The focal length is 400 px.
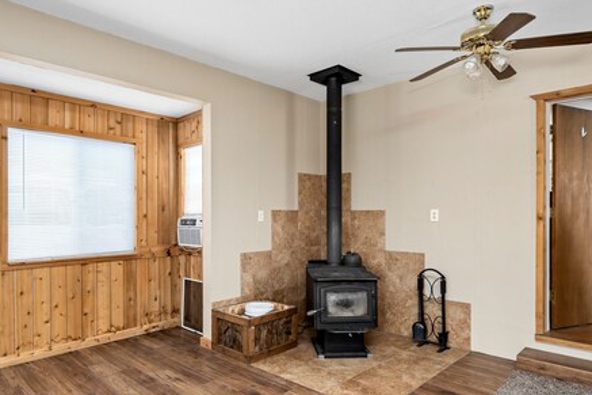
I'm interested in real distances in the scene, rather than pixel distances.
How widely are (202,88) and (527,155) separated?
291 cm

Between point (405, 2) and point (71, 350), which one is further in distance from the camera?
point (71, 350)

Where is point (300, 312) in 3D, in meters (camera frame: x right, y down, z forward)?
(0.04, 1.35, 4.54)

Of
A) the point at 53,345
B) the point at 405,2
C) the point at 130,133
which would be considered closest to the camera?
the point at 405,2

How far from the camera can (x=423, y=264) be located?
403 cm

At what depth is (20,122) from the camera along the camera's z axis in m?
3.48

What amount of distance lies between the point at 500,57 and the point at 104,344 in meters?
4.18

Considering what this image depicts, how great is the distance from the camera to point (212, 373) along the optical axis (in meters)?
3.06

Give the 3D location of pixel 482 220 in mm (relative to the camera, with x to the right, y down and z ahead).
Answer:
(1695, 220, 3681)

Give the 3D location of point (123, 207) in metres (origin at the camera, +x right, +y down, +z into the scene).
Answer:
(-1.88, 0.11, 4.22)

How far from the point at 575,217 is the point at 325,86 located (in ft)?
8.88

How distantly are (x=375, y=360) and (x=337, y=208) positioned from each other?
146 cm

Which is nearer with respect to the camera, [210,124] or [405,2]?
[405,2]

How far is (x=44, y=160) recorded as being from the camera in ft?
11.9

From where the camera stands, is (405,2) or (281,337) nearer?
(405,2)

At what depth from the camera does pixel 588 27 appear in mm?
3202

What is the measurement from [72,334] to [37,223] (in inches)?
44.1

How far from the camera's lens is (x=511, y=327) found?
347 cm

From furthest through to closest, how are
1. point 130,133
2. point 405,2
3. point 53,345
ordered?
point 130,133
point 53,345
point 405,2

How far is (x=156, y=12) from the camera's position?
281 cm

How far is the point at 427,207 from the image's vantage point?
13.3 ft

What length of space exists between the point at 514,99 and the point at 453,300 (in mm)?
1879

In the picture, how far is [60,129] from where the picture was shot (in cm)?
373
